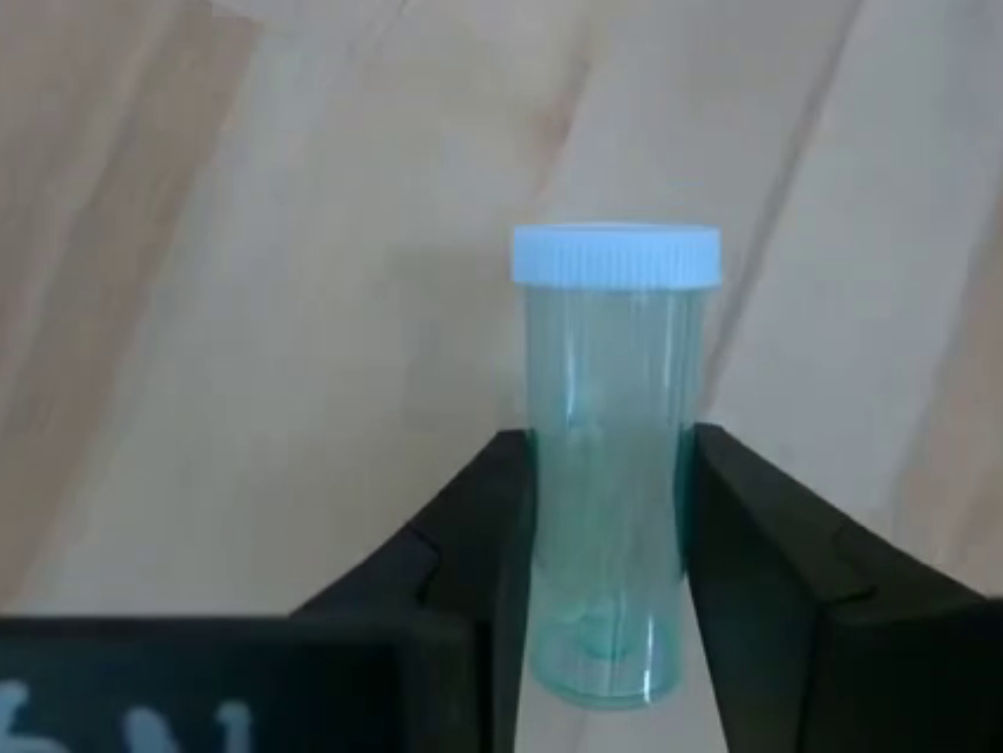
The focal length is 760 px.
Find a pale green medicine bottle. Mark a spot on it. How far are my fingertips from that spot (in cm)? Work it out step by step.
Where the fingertips would meet: at (599, 460), depth: about 10.9 cm
Pale green medicine bottle: at (614, 470), depth: about 9.7 cm
Ahead = object depth - fingertip depth = 9.7 - 10.9 = -1.2 cm
Right of the fingertips: about 0.1 cm
Down from the fingertips: about -0.1 cm
Straight-line distance = sqrt(ahead^2 + right^2 + down^2) = sqrt((-1.2)^2 + 0.1^2 + (-0.1)^2) = 1.2 cm
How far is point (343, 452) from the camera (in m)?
0.12
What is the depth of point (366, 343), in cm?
12.2
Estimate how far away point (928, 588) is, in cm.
6.2
